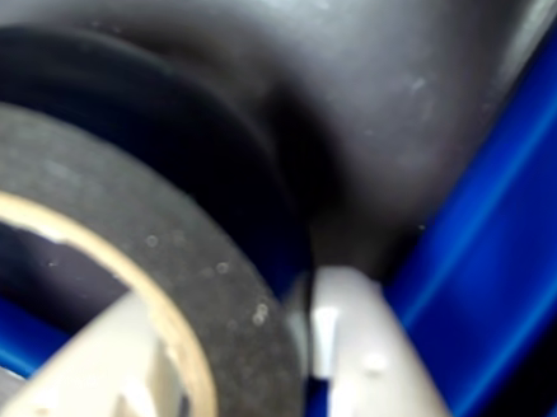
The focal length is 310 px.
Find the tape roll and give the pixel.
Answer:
(117, 179)

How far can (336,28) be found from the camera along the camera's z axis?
0.127 metres

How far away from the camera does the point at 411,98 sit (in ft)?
0.436

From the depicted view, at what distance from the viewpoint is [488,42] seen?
5.01 inches

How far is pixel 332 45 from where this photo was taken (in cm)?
12.8

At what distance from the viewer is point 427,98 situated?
133mm

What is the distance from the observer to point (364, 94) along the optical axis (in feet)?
0.436

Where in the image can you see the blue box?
(524, 219)

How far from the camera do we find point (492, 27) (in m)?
0.126

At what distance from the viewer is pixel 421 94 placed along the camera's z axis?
0.132m
